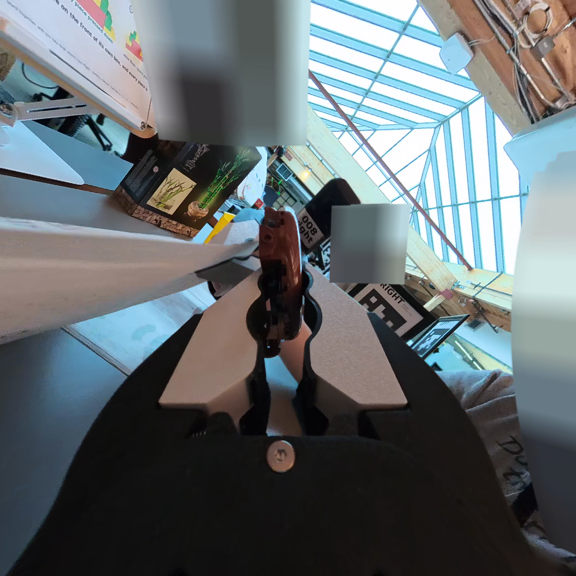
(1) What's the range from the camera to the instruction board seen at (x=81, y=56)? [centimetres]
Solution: approximately 26.2 cm
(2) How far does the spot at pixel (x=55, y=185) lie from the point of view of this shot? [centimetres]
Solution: approximately 33.8 cm
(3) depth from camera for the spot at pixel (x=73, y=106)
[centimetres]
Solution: approximately 34.2 cm
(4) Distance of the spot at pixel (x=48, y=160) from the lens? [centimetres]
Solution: approximately 36.2 cm
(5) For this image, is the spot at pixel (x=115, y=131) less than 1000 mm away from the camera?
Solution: nope
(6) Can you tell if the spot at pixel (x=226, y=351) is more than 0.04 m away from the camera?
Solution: yep
